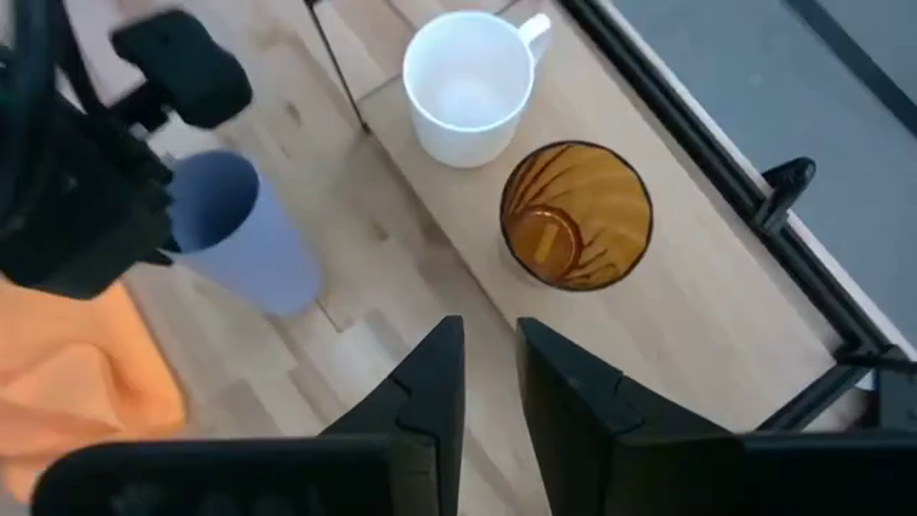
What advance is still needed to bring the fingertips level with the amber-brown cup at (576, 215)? Roughly 26.0 centimeters.
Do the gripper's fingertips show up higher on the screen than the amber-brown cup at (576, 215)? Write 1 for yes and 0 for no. 0.
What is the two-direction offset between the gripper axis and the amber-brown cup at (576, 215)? To center the amber-brown cup at (576, 215) on the tool axis, the gripper moves 8.4 centimeters right and 4.3 centimeters down.
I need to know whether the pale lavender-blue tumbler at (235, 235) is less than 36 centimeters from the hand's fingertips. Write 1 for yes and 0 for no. 1
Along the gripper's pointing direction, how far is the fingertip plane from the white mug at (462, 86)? 30.9 centimeters more.
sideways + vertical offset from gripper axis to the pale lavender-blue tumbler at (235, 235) The gripper should go 13.9 centimeters left and 2.8 centimeters down.
